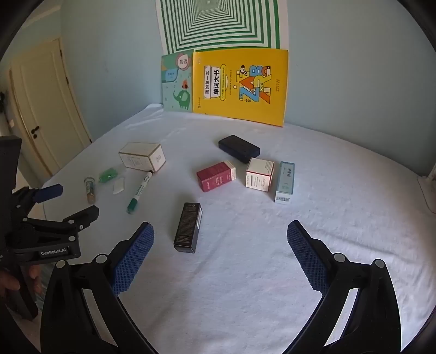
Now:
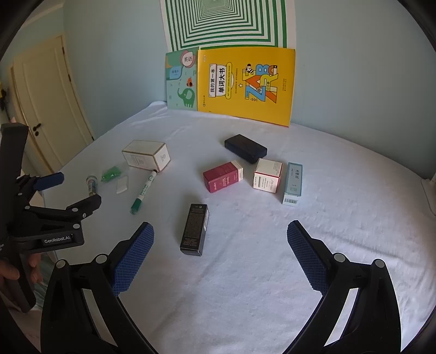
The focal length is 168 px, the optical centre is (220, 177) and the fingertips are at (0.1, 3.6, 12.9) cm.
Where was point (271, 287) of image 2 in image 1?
[263, 284]
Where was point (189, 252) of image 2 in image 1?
[182, 249]
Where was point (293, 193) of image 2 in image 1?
[285, 191]
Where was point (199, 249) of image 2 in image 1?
[191, 246]
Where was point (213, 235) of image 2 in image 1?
[206, 233]
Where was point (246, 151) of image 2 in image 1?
[239, 151]
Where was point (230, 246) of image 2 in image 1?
[223, 243]
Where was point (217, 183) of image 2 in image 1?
[210, 182]
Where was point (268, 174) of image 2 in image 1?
[260, 173]
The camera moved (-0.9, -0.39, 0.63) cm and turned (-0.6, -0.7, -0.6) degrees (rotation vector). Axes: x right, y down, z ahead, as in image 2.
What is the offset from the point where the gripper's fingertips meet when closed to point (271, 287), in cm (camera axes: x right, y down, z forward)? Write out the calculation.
Same point in image 1: (263, 284)
Lens distortion: too large to triangulate
Depth by eye ≈ 17.2 cm
Right of the camera ≈ 6.6 cm
Down from the camera ≈ 13.9 cm
Offset = (right, down, depth) − fingertips = (6.6, 13.9, 17.2) − (0.1, 3.6, 12.9) = (6.5, 10.3, 4.3) cm
Between the fingers? no
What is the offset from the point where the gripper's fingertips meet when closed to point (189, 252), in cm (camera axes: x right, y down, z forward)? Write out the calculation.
Same point in image 1: (182, 249)
Lens distortion: small
With the camera's turn undone = (182, 249) rotated by (0.6, 0.7, 0.6) degrees = (184, 246)
Disparity in y = 246 − 252 = -6 px, too small to triangulate
Depth by eye ≈ 20.6 cm
Right of the camera ≈ -4.0 cm
Down from the camera ≈ 10.0 cm
Offset = (right, down, depth) − fingertips = (-4.0, 10.0, 20.6) − (0.1, 3.6, 12.9) = (-4.1, 6.4, 7.7) cm
Between the fingers? no
